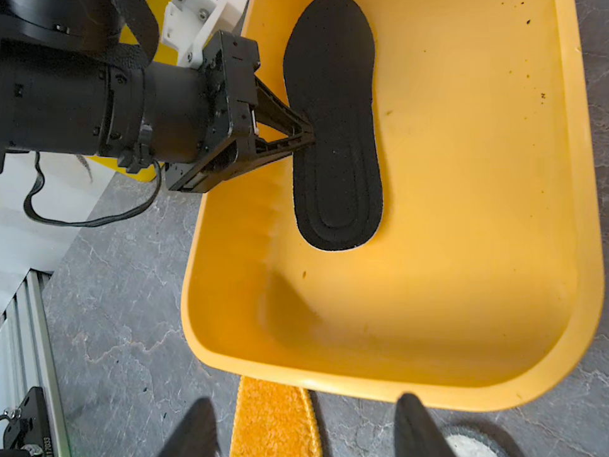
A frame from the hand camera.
The lateral and vertical move bringing the gripper in line with the black insole at pixel x=337, y=76 is 3.1 centimeters to the right and 0.2 centimeters up.
In this image, the depth of the black insole at pixel x=337, y=76 is roughly 35.8 centimeters.
The Euclidean distance from the gripper fingertips to the storage box at pixel x=589, y=242 is 12.9 centimeters.
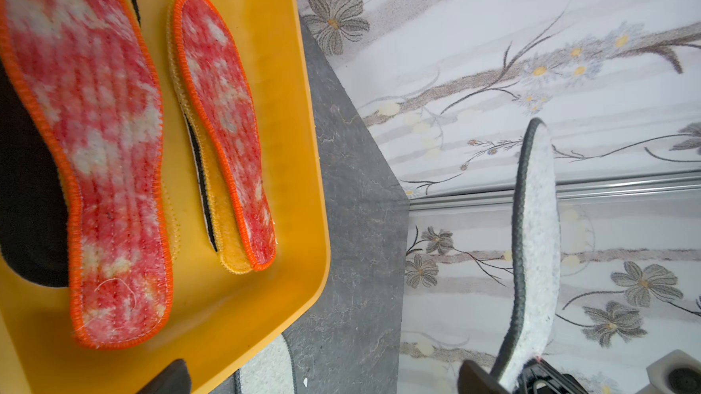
The lateral and vertical move bringing the gripper in line with the black insole at pixel x=22, y=196 is 17.2 centimeters to the left and 3.4 centimeters up.
In this image, the depth of the black insole at pixel x=22, y=196 is roughly 14.9 centimeters.
The Euclidean distance from the gripper fingertips to the orange-yellow insole at pixel x=224, y=232 is 18.0 centimeters.
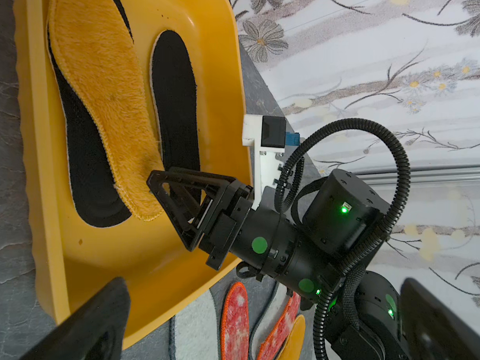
In this image, the depth of the black insole at pixel x=83, y=165 is roughly 23.9 centimeters.
